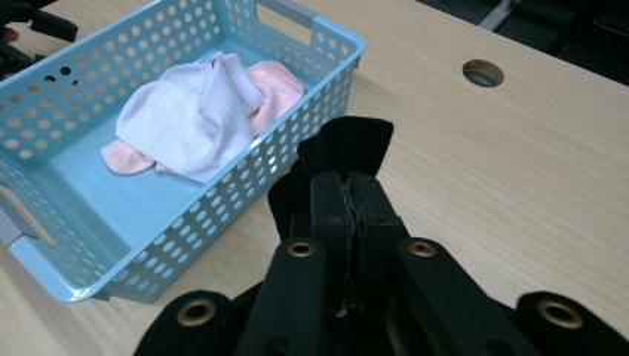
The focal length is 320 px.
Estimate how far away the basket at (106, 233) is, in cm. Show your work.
Actual size ≈ 21.5 cm
Edge pixels: (80, 41), (247, 208)
Apparent size = √((247 − 80)² + (208 − 41)²) = 236 px
Depth = focal length × actual size ÷ apparent size = 320 × 21.5 ÷ 236 = 29.2 cm
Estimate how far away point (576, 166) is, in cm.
32.1
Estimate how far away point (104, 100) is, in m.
0.332
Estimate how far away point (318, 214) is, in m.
0.082
